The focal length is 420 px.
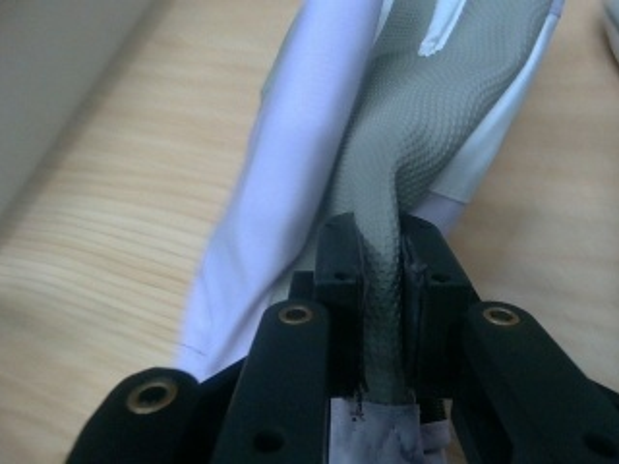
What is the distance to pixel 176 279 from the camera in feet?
0.619

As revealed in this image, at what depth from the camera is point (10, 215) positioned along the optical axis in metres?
0.243

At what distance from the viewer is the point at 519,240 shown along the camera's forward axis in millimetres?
146

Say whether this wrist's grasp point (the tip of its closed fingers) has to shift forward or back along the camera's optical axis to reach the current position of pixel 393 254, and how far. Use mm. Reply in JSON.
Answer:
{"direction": "back", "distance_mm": 20}

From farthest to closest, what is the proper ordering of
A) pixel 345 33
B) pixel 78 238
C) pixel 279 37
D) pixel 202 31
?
1. pixel 202 31
2. pixel 279 37
3. pixel 78 238
4. pixel 345 33

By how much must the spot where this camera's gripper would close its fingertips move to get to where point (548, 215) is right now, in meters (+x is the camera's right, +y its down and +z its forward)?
(0.071, -0.012, 0.035)

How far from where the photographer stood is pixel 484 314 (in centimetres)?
6.8

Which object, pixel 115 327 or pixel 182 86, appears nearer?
pixel 115 327

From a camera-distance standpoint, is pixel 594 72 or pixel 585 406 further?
pixel 594 72

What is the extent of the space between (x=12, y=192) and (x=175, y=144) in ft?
0.317

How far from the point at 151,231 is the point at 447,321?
169 millimetres

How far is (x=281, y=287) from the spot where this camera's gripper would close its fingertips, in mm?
24

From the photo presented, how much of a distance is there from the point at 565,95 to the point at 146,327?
20.0 cm

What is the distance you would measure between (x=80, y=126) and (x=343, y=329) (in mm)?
257

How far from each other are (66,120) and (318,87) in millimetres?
229

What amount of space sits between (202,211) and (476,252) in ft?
0.408

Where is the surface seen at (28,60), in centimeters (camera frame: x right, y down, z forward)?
(-15.1, -9.2, 23.3)

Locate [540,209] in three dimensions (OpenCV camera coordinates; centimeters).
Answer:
(8.4, -0.8, 14.9)

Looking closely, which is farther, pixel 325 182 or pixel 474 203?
pixel 474 203

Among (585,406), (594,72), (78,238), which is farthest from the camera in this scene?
(78,238)

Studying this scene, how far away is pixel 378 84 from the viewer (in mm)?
106

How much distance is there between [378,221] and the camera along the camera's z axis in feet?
0.302

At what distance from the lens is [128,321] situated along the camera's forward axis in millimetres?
187

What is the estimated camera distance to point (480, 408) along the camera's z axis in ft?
0.204

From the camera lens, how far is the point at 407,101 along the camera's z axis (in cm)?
9.5

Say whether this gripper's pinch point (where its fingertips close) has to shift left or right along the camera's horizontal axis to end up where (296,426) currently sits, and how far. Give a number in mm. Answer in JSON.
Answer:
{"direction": "left", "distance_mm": 16}

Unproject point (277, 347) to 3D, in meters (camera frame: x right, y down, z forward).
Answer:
(-0.005, 0.017, 0.062)
